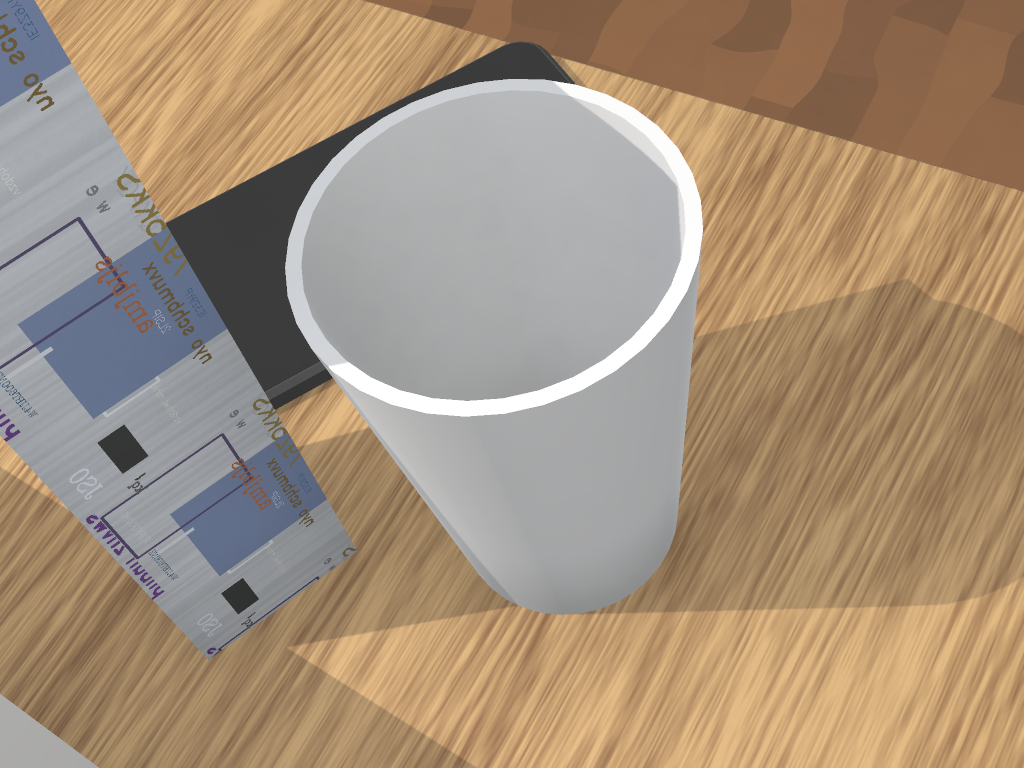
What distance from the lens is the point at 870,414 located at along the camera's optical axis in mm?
343

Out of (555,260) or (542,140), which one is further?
(555,260)

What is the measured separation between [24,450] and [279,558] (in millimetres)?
85

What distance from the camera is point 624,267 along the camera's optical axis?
0.965 feet

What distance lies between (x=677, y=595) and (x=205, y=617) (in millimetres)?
108

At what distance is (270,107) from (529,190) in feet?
0.555

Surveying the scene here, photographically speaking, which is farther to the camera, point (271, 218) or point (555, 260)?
point (271, 218)

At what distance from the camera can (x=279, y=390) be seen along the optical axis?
14.42 inches

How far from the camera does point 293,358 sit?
370 millimetres

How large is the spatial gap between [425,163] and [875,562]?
0.453 ft

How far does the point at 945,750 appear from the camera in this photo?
298 mm

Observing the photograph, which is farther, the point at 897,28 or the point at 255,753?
the point at 897,28

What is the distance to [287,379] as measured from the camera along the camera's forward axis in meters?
0.367

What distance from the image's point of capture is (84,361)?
247 mm

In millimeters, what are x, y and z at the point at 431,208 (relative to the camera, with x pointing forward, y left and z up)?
(287, 16, 36)

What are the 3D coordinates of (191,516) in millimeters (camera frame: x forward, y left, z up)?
(295, 67, -28)

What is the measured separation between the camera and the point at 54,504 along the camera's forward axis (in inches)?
14.46

